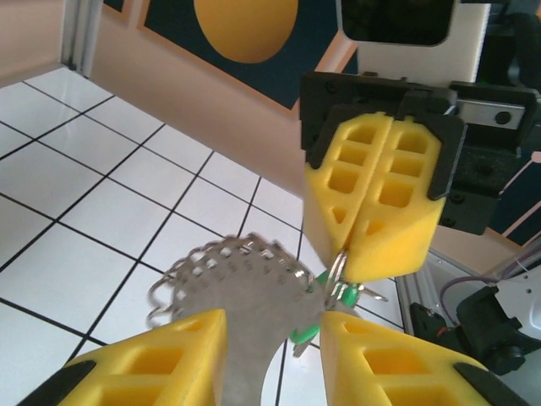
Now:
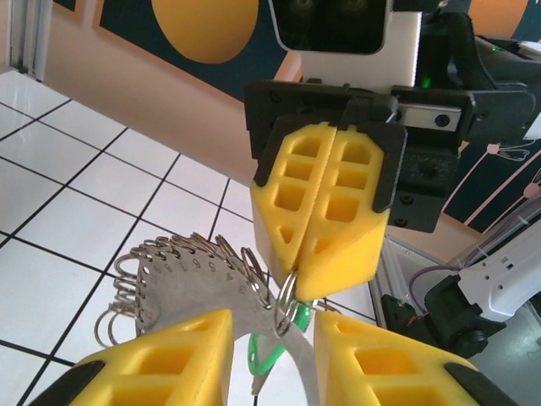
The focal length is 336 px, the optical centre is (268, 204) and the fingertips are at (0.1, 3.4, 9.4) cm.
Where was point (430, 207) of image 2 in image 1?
[482, 207]
